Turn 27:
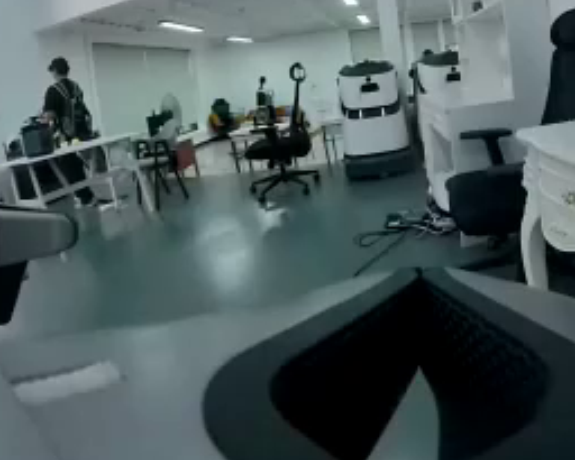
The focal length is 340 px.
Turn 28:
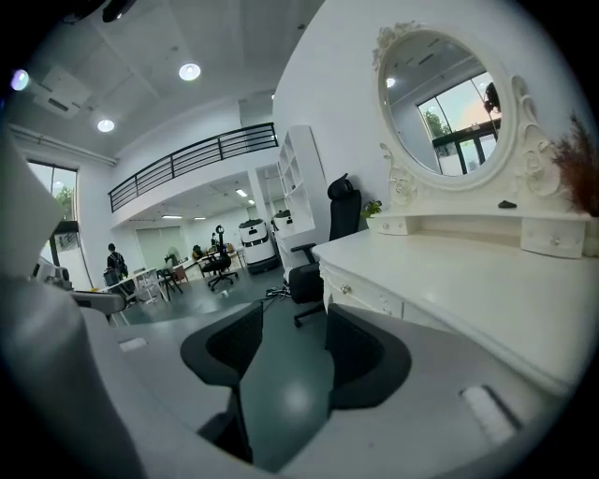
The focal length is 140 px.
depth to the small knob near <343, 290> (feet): 1.4
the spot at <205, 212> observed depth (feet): 14.0
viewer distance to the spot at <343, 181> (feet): 3.0
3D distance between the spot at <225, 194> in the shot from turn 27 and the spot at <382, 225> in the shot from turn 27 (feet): 6.3
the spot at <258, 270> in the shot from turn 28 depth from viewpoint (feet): 8.9
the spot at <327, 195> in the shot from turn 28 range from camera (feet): 4.7
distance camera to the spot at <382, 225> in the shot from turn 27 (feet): 6.9
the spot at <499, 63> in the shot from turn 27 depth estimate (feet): 5.5
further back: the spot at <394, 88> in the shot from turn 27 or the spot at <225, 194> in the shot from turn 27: spot at <225, 194> in the shot from turn 27
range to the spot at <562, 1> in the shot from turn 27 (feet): 2.9
